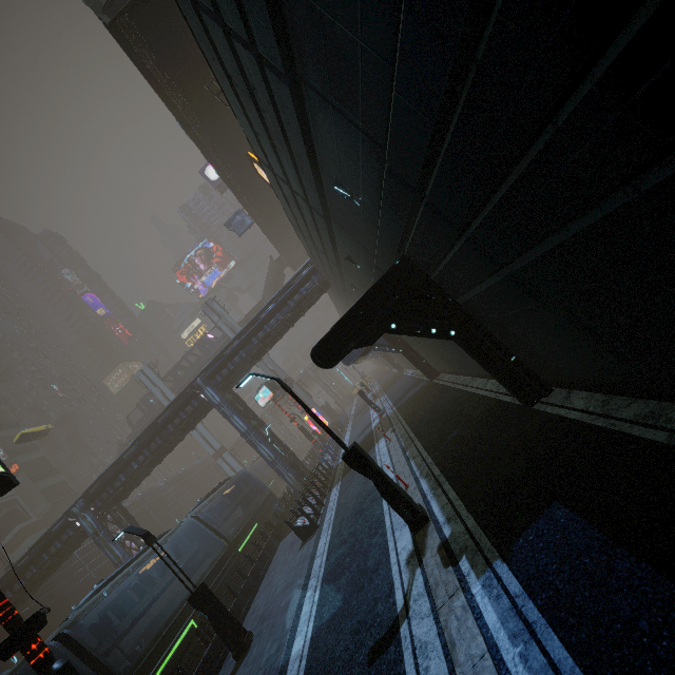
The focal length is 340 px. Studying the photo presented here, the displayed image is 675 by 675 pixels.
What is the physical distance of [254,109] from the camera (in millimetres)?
8734

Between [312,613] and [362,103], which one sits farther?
[312,613]

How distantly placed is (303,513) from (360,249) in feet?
39.5

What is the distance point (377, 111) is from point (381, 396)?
32.2m

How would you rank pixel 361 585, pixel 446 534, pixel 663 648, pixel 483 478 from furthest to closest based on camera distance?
pixel 361 585
pixel 483 478
pixel 446 534
pixel 663 648

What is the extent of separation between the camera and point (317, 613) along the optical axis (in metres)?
8.97

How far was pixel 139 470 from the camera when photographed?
26.3m

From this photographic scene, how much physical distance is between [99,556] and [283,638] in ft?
137

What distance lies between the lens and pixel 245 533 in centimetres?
2027

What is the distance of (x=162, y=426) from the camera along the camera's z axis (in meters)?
26.0

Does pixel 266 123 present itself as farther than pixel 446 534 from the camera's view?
Yes

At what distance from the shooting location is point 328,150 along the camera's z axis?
7812 millimetres

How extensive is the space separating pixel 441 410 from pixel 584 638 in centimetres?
1078

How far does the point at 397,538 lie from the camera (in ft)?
28.5

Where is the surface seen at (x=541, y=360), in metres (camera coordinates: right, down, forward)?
(4.81, 0.53, 7.96)

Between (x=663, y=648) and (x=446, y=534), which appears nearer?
(x=663, y=648)

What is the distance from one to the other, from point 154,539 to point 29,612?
108 feet

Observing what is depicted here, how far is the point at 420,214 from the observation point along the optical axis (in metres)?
6.39

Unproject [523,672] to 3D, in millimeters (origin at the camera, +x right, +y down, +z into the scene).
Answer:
(2123, 3820, 3850)

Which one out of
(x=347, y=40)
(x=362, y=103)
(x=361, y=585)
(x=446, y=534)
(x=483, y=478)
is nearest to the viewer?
(x=347, y=40)

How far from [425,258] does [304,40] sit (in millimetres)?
4620

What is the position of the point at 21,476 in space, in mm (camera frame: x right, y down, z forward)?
(-52968, 23256, 56594)

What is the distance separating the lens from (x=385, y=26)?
3.91 m
